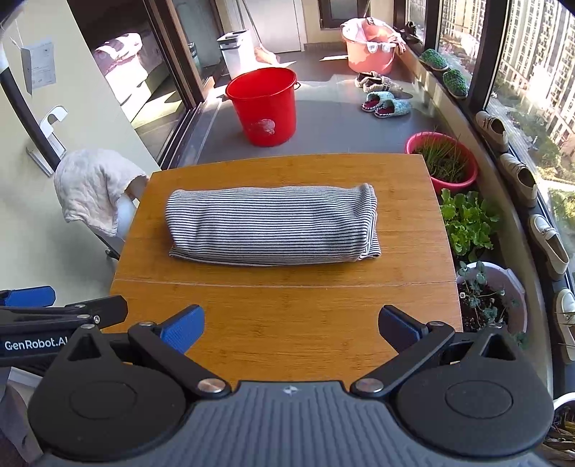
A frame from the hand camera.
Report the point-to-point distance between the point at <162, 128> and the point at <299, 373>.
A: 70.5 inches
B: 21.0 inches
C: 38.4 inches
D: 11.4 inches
A
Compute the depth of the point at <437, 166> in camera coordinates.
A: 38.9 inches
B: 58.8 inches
A
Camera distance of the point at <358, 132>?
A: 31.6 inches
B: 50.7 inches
B
